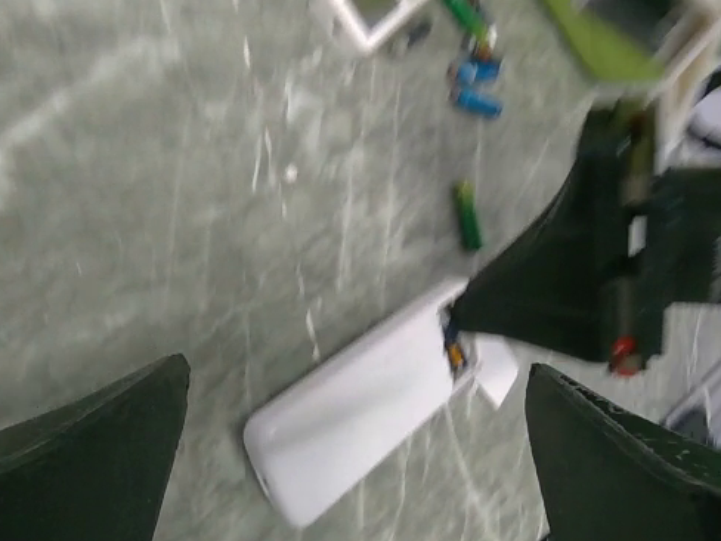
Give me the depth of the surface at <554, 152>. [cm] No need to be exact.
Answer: 44 centimetres
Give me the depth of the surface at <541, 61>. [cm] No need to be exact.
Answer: 45 centimetres
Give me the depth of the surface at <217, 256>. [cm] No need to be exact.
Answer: 24 centimetres
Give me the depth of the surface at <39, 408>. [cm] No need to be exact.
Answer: 19 centimetres
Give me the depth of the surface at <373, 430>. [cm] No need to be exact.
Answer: 25 centimetres
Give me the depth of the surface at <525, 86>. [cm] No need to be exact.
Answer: 43 centimetres
